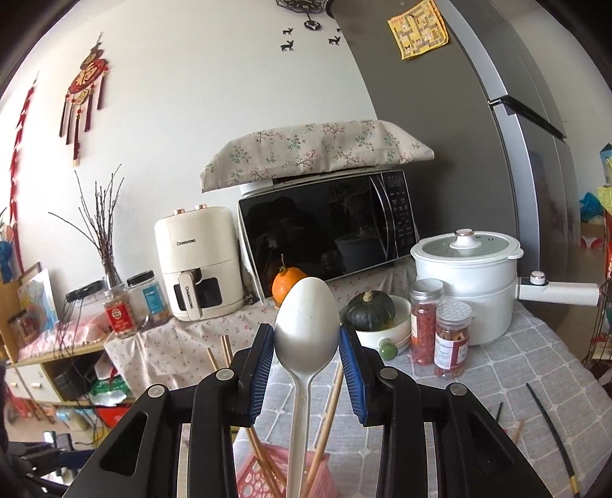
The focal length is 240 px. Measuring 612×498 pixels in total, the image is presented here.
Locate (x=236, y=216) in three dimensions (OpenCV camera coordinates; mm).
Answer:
(-228, -171, 718)

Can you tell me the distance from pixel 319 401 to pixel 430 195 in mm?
714

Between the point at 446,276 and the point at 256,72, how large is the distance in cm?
98.9

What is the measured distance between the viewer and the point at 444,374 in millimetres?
305

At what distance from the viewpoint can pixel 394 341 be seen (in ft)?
1.226

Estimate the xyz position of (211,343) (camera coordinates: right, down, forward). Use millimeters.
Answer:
(-251, 191, 560)

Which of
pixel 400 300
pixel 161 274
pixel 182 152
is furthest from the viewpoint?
pixel 182 152

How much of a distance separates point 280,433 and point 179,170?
84.4cm

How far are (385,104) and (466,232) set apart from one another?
68.6 cm

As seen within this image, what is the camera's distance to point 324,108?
780 millimetres

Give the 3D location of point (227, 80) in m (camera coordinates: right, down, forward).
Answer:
(-0.324, -0.757, 0.675)

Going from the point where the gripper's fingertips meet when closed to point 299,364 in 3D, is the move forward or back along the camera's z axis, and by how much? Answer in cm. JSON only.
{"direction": "back", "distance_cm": 1.9}

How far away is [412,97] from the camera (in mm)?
581

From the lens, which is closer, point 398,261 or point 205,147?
point 398,261

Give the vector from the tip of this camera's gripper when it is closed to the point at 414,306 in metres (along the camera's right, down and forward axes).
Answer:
(0.167, 0.021, 0.214)

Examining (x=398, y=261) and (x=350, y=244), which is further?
(x=398, y=261)

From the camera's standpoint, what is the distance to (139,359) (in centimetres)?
50.7

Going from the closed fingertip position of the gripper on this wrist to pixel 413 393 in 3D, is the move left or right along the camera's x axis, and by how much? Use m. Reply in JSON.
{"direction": "right", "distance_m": 0.031}

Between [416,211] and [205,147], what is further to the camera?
[416,211]

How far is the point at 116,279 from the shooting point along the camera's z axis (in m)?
0.656

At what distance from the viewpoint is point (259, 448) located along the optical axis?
0.169 meters

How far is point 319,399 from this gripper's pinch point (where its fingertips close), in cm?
28.0

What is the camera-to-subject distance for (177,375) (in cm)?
53.0

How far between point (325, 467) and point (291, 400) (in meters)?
0.217

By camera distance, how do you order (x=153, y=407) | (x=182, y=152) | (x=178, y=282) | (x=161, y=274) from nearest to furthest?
(x=153, y=407), (x=178, y=282), (x=161, y=274), (x=182, y=152)

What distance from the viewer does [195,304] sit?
49.8cm

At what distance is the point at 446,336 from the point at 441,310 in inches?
1.57
